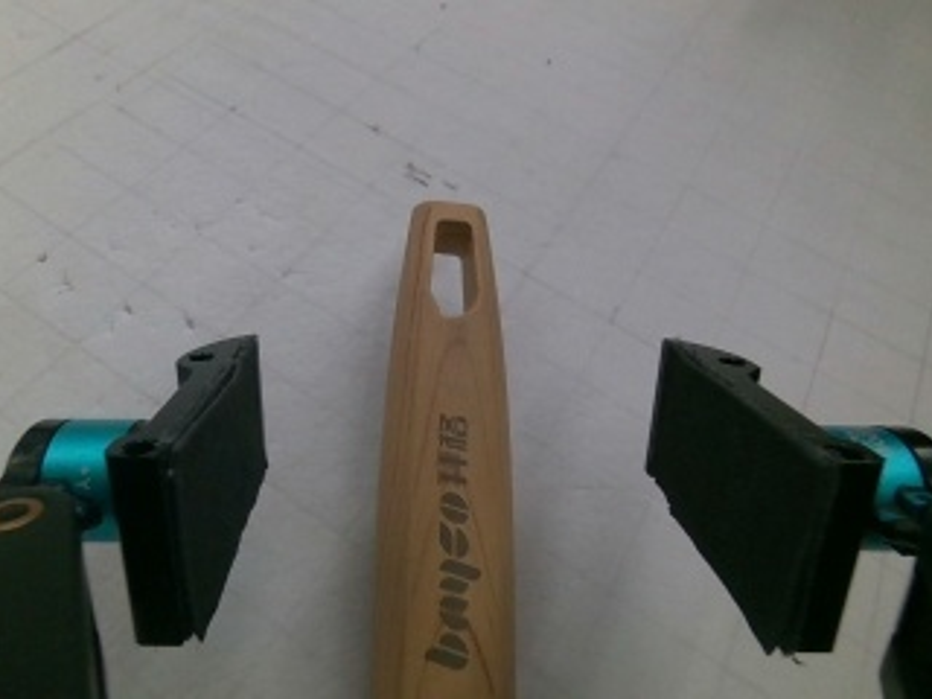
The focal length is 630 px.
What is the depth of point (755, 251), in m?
0.173
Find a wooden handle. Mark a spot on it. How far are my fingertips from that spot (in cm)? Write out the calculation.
Where the fingertips would meet: at (450, 390), depth ≈ 11.4 cm
Wooden handle: at (444, 645), depth ≈ 9.5 cm
Ahead = object depth - fingertip depth = 9.5 - 11.4 = -1.9 cm
Right of the fingertips ≈ -0.2 cm
Down from the fingertips ≈ 3.7 cm
Total distance = √(ahead² + right² + down²) = √((-1.9)² + (-0.2)² + 3.7²) = 4.2 cm
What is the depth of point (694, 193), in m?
0.182
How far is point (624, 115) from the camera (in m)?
0.197
